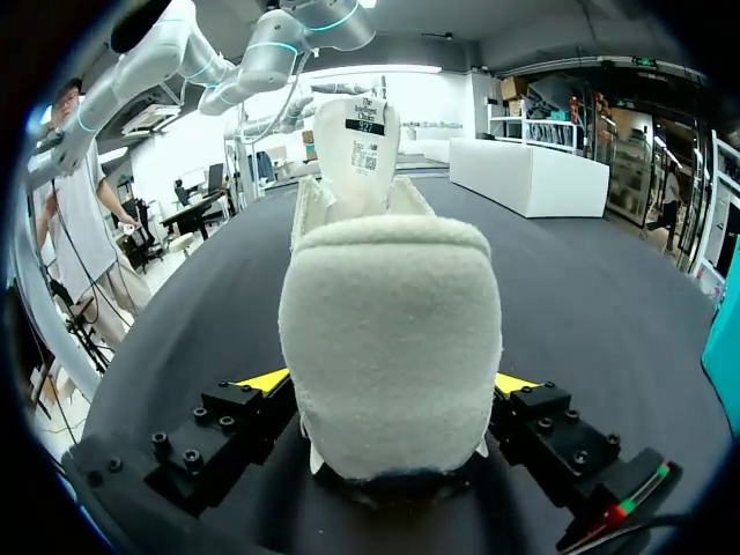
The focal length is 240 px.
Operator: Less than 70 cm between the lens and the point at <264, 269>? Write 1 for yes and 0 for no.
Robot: 1
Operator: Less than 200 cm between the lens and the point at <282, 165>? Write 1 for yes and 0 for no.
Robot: 0
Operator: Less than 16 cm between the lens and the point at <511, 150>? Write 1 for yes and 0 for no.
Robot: 0
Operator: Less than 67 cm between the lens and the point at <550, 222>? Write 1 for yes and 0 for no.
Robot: 1
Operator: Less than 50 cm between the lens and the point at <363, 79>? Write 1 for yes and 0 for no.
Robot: 0
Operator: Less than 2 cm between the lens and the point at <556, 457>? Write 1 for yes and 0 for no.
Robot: 0
